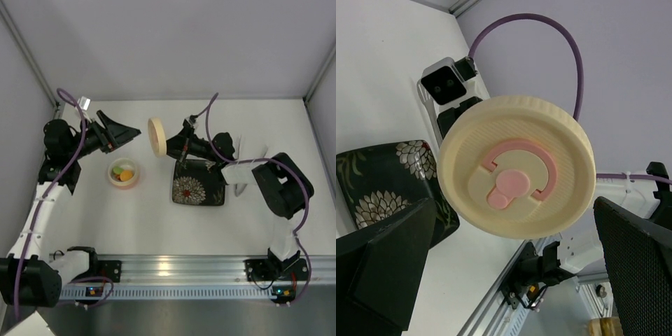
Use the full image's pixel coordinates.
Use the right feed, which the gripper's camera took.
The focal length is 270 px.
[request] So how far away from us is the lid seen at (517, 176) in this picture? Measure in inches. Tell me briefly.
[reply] From the lens, the lid seen at (517, 176) is about 7.6in away.
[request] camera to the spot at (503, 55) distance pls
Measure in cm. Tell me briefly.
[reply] The range from the camera to the spot at (503, 55) is 87.6cm.
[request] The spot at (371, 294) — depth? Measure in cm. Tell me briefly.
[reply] The distance between the lens and the spot at (371, 294) is 8.8cm.
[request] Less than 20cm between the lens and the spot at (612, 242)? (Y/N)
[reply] Y.
